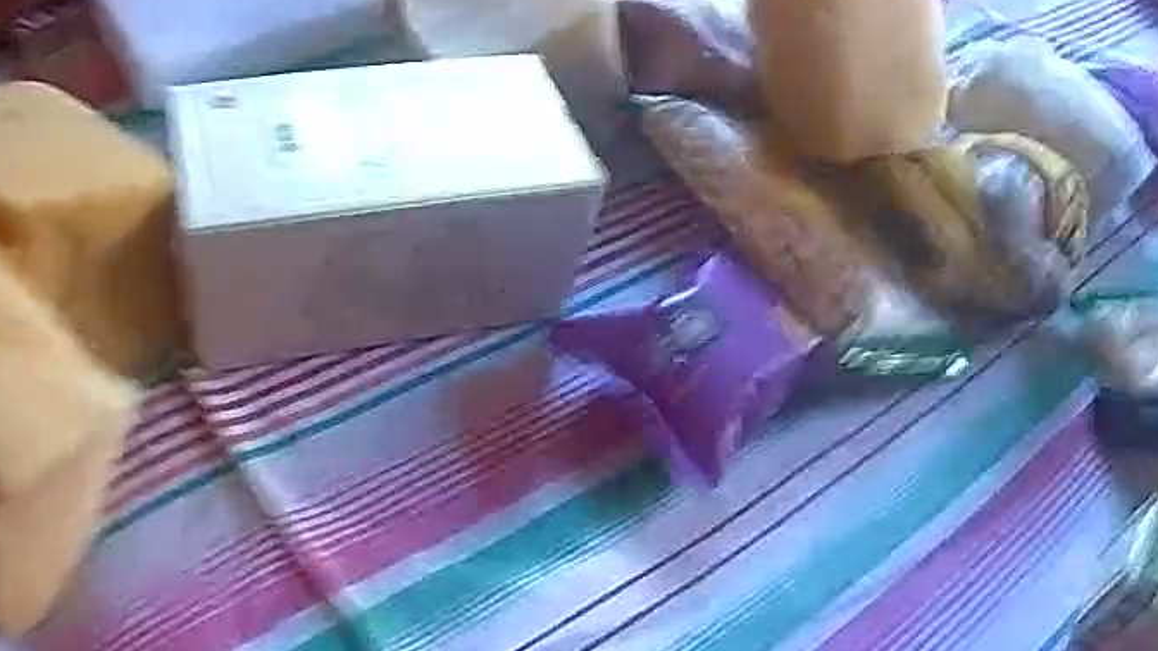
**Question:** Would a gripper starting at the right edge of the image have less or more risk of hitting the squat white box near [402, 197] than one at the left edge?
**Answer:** less

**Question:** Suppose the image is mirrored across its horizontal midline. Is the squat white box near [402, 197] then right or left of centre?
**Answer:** left

